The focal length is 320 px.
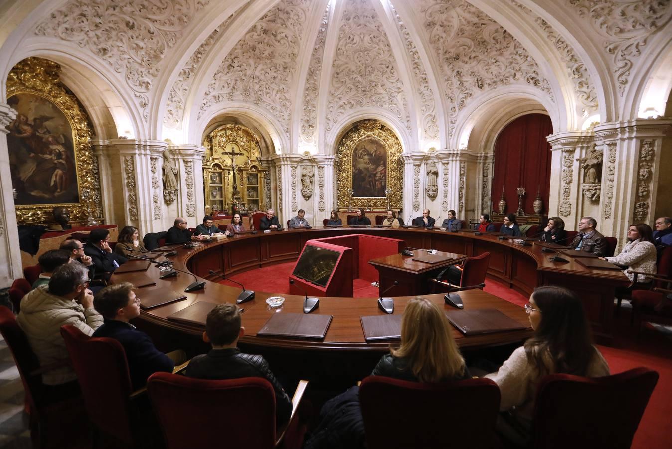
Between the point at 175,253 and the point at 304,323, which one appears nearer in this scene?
the point at 304,323

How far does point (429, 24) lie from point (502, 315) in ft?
28.7

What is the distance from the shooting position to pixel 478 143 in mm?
10469

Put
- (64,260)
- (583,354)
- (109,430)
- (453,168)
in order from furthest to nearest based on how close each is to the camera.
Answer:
(453,168) > (64,260) > (109,430) > (583,354)

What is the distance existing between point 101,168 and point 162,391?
8.20 m

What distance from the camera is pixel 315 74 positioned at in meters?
10.4

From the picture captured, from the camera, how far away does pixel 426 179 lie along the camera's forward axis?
10.6 meters

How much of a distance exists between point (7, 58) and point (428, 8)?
8406 mm

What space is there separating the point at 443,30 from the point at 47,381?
398 inches

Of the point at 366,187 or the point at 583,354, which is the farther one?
the point at 366,187

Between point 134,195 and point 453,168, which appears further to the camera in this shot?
point 453,168

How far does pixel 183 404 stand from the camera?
1296 mm

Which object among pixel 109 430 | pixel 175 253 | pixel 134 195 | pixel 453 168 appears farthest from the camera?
pixel 453 168

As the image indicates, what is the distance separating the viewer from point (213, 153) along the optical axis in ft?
36.0

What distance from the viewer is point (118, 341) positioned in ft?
5.73

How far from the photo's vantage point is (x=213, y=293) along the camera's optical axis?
3.01 metres

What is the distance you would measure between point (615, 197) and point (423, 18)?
20.3 ft

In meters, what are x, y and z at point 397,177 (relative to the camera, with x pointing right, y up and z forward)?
(2.23, 1.69, 11.70)

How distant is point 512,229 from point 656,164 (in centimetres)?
280

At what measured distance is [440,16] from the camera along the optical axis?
823cm

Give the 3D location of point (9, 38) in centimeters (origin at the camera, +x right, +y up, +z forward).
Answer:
(-444, 253, 439)

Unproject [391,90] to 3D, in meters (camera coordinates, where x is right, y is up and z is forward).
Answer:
(1.82, 4.43, 10.65)

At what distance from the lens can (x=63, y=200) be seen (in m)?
7.09
